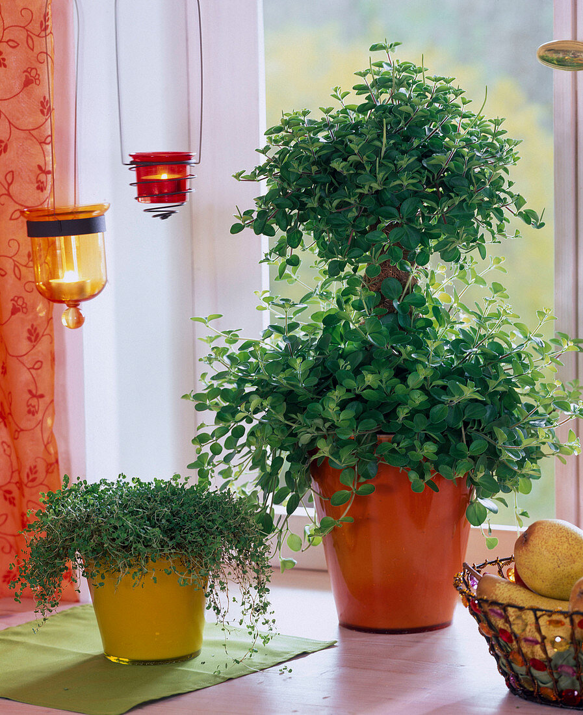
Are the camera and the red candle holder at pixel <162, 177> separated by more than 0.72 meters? Yes
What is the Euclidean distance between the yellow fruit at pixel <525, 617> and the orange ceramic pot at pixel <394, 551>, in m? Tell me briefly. Close to 0.24 meters.
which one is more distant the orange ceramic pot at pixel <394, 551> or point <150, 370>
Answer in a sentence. That would be point <150, 370>.
